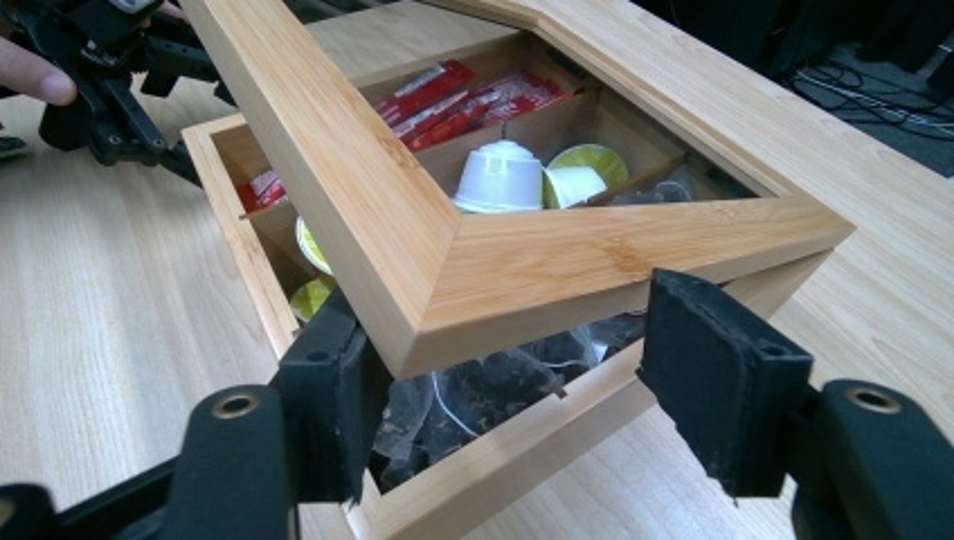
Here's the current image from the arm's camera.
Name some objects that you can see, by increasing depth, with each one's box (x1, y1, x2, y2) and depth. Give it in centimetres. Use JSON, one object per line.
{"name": "wooden box", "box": [184, 0, 850, 538], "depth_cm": 9.5}
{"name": "clear plastic packet", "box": [378, 446, 428, 493], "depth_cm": 16.8}
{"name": "clear plastic packet", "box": [421, 349, 562, 464], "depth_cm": 17.6}
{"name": "clear plastic packet", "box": [374, 376, 434, 461], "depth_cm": 17.7}
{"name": "clear plastic packet", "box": [520, 326, 603, 376], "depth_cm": 20.5}
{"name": "clear plastic packet", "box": [585, 313, 646, 360], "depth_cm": 21.1}
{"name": "clear plastic packet", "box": [610, 166, 693, 205], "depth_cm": 23.3}
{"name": "red packet", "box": [407, 92, 500, 153], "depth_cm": 26.9}
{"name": "red packet", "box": [394, 90, 468, 144], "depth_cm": 27.0}
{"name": "red packet", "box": [376, 61, 475, 128], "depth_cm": 28.7}
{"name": "red packet", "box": [482, 74, 572, 126], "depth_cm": 31.1}
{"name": "red packet", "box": [475, 72, 540, 101], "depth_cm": 31.7}

